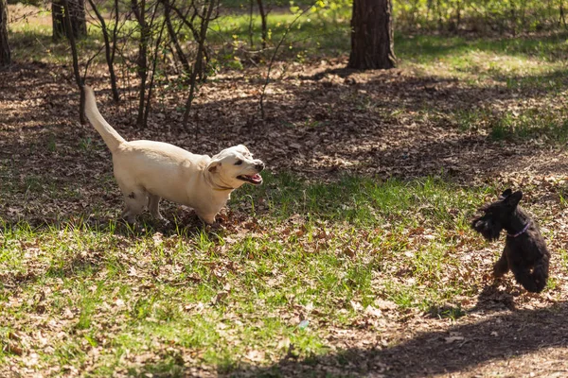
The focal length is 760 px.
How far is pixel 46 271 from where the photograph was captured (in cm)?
669

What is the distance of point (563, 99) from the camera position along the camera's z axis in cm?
1321

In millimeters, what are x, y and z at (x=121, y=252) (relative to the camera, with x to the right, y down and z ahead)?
(-1524, 600, 7102)

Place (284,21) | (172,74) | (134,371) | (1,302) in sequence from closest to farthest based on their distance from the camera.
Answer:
(134,371) → (1,302) → (172,74) → (284,21)

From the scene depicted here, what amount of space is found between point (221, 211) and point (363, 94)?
6035 mm

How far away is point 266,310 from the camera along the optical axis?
6.15 meters

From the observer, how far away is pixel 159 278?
663 centimetres

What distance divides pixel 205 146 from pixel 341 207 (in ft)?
10.2

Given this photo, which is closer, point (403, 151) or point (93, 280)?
point (93, 280)

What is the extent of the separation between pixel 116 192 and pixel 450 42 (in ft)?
39.9

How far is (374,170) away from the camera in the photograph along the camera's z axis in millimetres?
9992

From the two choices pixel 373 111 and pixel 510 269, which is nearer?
pixel 510 269

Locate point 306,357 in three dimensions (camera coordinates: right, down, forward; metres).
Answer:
(0.16, 1.21, 5.41)

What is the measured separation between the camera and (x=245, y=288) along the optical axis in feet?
21.4

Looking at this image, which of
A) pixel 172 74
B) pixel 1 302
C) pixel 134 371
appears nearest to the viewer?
pixel 134 371

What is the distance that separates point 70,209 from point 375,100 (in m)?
6.50

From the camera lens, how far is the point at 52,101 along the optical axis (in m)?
13.0

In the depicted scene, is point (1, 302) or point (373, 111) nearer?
point (1, 302)

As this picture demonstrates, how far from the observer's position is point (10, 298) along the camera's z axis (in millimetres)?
6219

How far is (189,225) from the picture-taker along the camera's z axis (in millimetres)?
7871

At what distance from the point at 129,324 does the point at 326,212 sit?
122 inches

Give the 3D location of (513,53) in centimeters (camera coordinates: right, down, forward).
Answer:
(534, -316, 1758)

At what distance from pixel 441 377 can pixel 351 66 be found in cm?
1109
